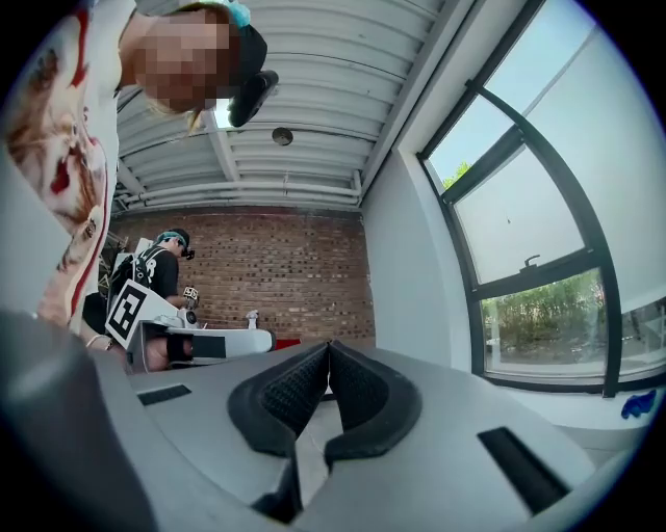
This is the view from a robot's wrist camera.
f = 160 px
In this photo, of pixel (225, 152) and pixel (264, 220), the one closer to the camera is pixel (225, 152).
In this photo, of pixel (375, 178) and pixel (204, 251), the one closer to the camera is pixel (204, 251).
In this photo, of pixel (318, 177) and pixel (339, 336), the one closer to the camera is pixel (339, 336).
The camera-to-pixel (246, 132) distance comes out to 1.41 metres.
